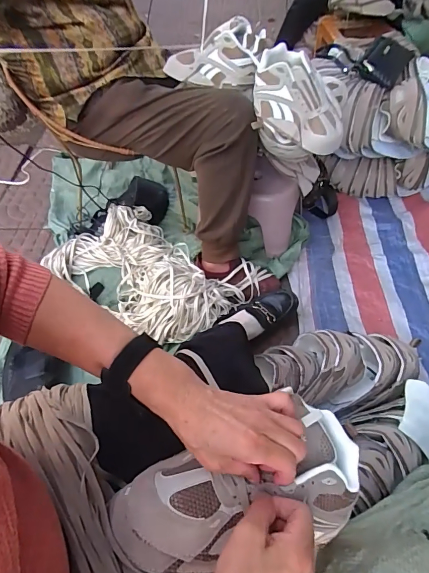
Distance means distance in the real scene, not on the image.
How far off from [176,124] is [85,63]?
0.738 feet

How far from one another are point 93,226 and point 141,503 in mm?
957

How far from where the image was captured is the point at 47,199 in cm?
130.5

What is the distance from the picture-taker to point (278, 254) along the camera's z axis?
3.487 feet

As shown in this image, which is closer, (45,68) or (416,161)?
(45,68)

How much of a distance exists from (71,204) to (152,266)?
529 mm

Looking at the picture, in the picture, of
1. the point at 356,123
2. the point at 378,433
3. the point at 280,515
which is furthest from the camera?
the point at 356,123

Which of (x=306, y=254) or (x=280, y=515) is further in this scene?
(x=306, y=254)

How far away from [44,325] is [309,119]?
2.176 ft

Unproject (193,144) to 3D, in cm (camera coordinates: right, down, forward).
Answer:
(-4.9, -32.4, 83.5)

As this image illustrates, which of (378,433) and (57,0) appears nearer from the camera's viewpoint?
(378,433)

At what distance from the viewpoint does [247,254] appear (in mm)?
1055

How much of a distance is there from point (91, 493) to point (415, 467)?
511 mm

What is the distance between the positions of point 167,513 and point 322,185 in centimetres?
100.9

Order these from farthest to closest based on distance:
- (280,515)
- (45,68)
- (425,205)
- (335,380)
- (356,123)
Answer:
(425,205) > (356,123) > (45,68) > (335,380) > (280,515)

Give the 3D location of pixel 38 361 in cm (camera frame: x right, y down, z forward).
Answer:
(-41.4, 17.6, 83.6)

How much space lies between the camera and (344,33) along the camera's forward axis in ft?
4.321

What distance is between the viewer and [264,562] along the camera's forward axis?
0.265m

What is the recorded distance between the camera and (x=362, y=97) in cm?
97.0

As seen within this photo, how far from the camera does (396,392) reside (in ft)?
2.255

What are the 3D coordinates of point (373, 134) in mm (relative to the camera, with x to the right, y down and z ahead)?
(436, -415, 1006)

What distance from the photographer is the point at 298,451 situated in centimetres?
33.1

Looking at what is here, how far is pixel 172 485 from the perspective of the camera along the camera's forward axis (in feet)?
1.125
